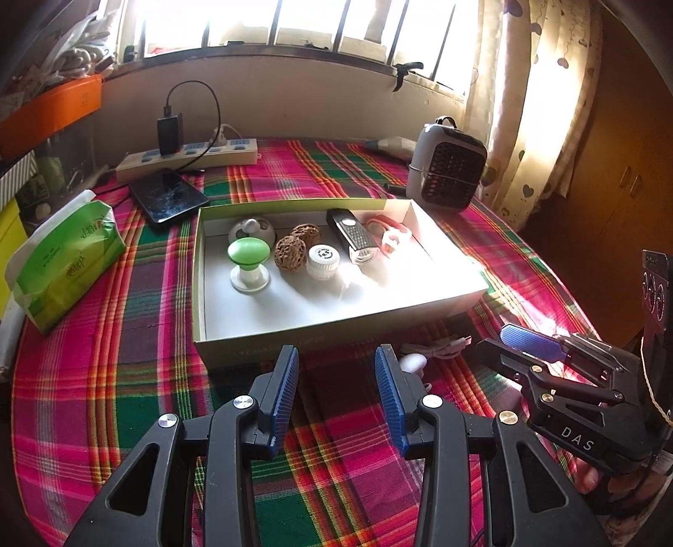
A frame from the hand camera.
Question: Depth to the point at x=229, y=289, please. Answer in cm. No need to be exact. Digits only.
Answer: 20

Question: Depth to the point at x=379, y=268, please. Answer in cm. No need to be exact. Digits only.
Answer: 25

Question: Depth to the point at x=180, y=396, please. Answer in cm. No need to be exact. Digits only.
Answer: 13

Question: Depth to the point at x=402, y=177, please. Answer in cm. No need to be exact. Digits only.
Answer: 45

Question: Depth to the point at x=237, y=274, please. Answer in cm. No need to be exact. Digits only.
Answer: 21

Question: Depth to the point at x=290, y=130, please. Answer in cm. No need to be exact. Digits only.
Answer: 50

